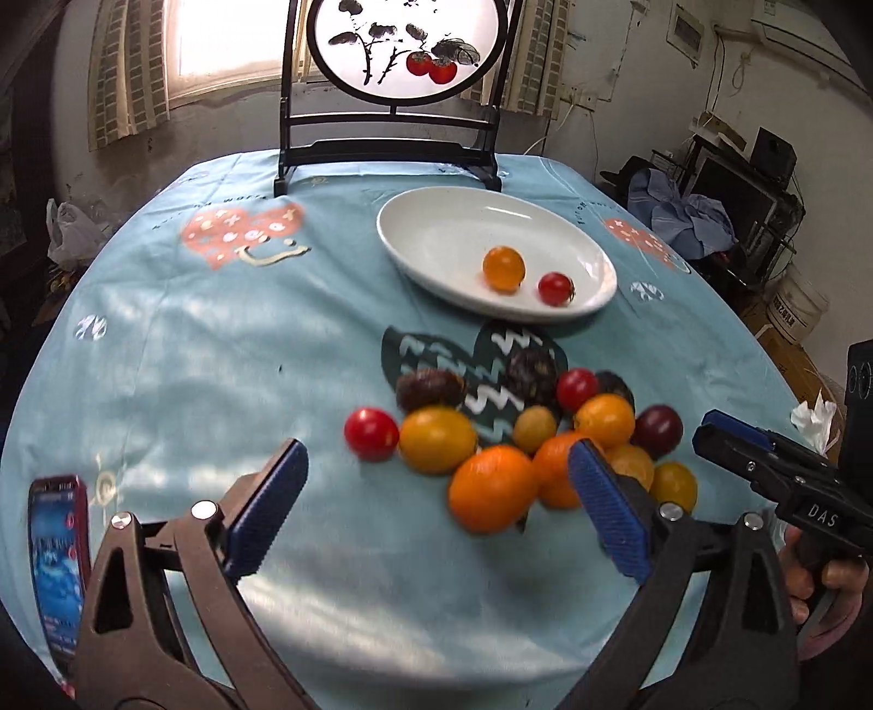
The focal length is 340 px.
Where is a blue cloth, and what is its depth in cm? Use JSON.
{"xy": [174, 371], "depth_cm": 19.0}
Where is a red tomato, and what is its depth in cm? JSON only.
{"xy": [371, 432], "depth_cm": 16.9}
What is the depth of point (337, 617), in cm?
11.6
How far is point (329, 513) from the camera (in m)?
0.155
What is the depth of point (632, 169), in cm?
101.6
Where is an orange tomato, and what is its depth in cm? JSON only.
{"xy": [492, 489], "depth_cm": 14.0}
